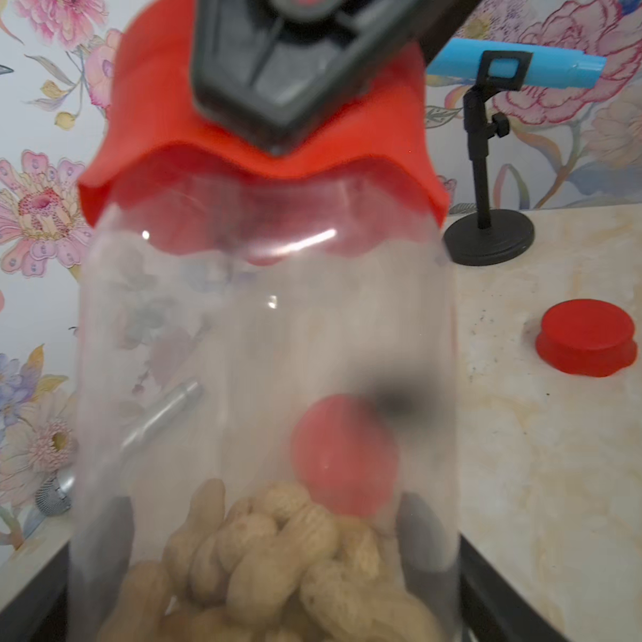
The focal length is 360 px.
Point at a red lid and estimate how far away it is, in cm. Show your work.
Location: (585, 339)
Edge pixels: (583, 374), (592, 299)
Size in the image = sqrt((592 - 583)^2 + (374 - 299)^2) = 76 px
True size ≈ 7.0 cm
Depth = focal length * true size / size in the image = 360 * 7.0 / 76 = 33.2 cm
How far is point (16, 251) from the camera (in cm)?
42.5
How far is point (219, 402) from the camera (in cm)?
7.1
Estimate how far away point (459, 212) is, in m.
0.66
